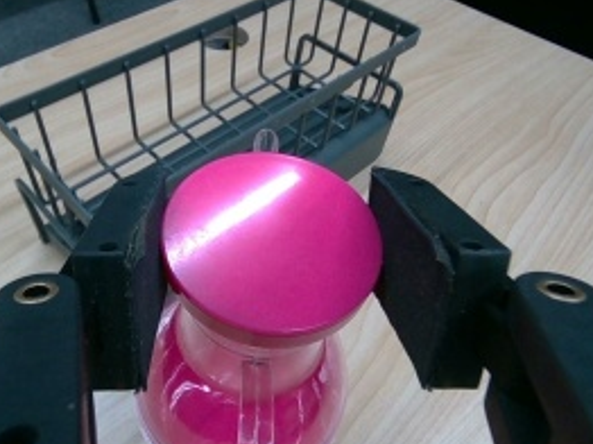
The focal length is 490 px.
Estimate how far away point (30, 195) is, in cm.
25.3
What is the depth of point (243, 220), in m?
0.088
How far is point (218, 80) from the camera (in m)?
0.426
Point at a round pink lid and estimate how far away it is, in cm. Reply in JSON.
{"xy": [272, 236], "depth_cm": 8.6}
